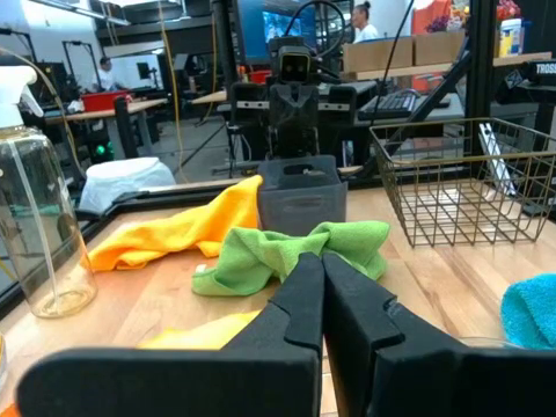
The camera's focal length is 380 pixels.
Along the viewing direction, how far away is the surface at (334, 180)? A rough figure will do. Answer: 62 centimeters.
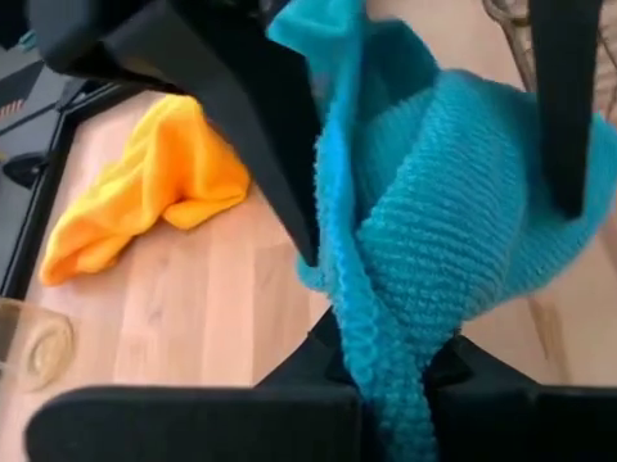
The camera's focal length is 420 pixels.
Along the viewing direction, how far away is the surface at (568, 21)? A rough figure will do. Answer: 7 centimeters.
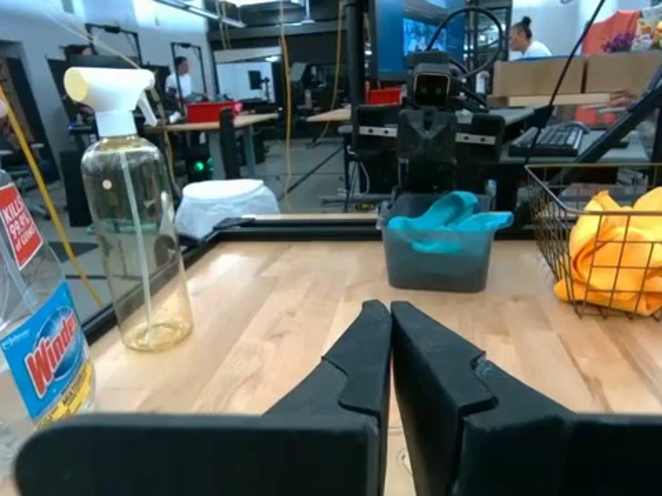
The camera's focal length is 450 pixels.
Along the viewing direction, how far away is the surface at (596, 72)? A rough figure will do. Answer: 226 centimeters.
